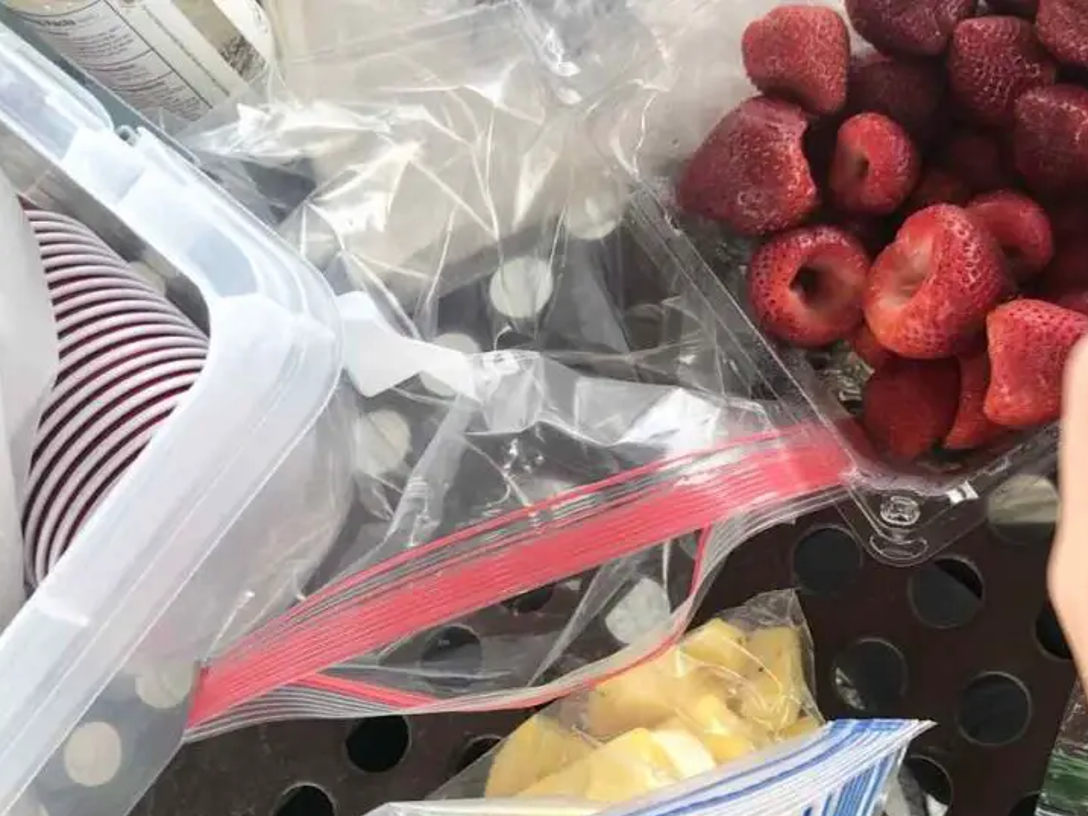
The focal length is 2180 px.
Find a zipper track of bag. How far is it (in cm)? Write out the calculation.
Position in the image: (519, 558)
Endpoints: (193, 698), (836, 442)
Size in pixels = sqrt((836 - 193)**2 + (698 - 442)**2) = 692 px
Actual size ~ 17.5 cm
Distance from the camera = focal length * actual size / size in pixels = 2180 * 17.5 / 692 = 55.1 cm
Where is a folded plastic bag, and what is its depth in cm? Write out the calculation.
Position in the image: (493, 390)
Endpoints: (431, 23), (550, 695)
Size in pixels = sqrt((550 - 431)**2 + (695 - 23)**2) = 682 px
Actual size ~ 18.3 cm
Distance from the camera = focal length * actual size / size in pixels = 2180 * 18.3 / 682 = 58.5 cm
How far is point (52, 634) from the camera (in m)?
0.48
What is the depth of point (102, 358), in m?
0.52
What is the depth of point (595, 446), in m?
0.58
